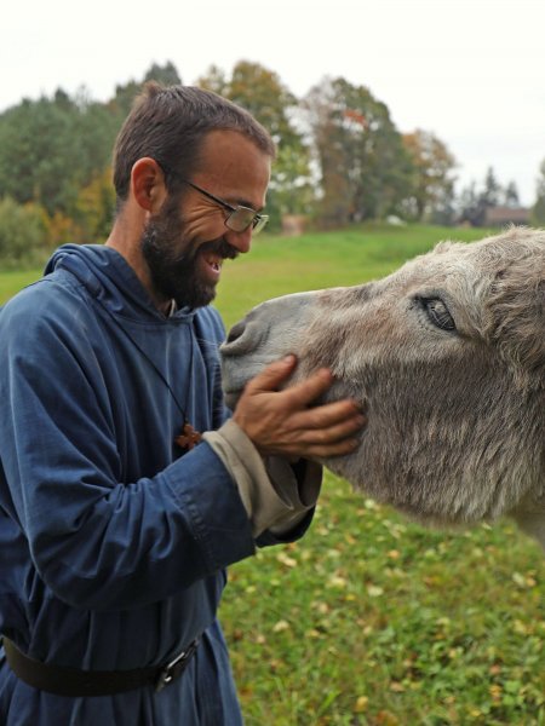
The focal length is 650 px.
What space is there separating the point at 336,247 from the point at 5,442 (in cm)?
2943

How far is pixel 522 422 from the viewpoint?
1832 mm

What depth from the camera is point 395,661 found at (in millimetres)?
4168

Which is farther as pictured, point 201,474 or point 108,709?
point 108,709

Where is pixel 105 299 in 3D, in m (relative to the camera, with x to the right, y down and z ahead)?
(-0.48, -0.18, 1.86)

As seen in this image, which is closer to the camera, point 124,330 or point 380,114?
point 124,330

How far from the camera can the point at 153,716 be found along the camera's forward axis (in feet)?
6.33

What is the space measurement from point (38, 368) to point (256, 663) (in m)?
3.29

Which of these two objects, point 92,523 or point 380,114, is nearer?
point 92,523

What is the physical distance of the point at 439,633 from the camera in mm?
4422

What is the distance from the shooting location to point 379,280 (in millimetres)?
2109

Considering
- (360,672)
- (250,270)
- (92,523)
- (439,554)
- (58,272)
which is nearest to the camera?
(92,523)

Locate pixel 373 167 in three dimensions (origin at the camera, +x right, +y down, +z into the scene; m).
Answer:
(6.14, -11.88, 39.34)

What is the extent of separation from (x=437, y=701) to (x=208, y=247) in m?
3.24

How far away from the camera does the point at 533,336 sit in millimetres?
1773

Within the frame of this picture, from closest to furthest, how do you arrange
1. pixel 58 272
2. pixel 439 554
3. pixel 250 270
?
pixel 58 272 → pixel 439 554 → pixel 250 270

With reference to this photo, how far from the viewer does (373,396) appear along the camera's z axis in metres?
1.91

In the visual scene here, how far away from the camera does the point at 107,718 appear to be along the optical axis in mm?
1849

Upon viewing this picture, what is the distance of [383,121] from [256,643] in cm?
3857

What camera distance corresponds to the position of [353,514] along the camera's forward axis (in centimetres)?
621

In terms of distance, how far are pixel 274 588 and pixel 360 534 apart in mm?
1154

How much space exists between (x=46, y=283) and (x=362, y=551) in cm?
440

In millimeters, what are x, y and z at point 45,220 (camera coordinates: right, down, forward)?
(-14095, -8833, 40219)
